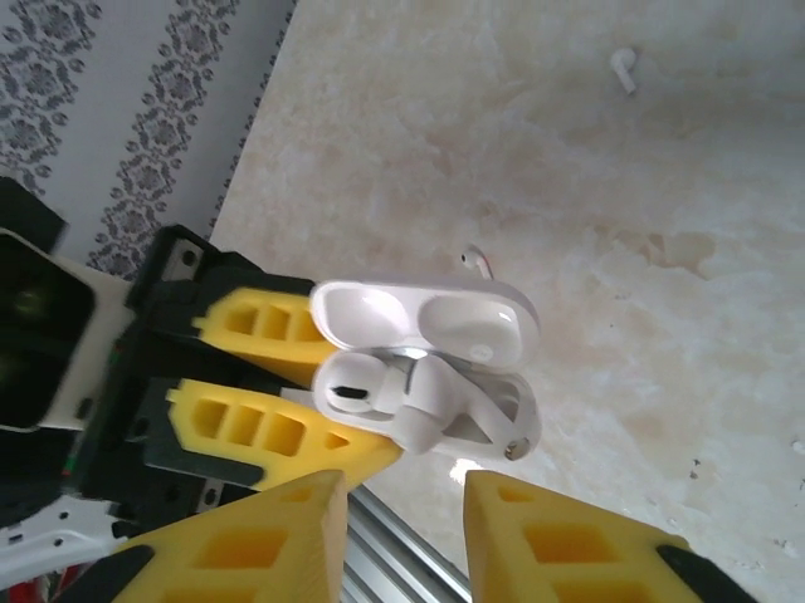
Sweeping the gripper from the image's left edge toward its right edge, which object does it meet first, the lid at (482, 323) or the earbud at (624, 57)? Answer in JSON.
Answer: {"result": "the lid"}
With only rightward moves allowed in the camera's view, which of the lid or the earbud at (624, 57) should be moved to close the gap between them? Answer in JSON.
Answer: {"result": "the lid"}
